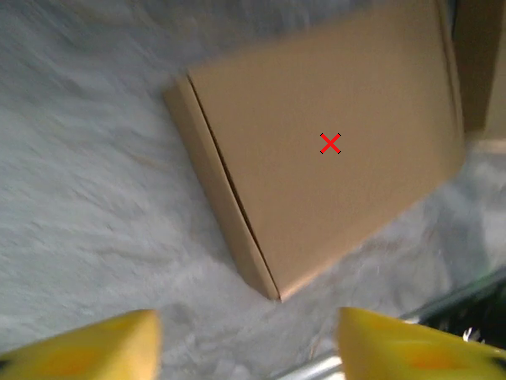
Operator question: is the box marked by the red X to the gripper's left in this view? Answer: No
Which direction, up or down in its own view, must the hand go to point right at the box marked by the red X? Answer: The gripper should go up.
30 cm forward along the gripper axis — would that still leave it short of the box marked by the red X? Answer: No
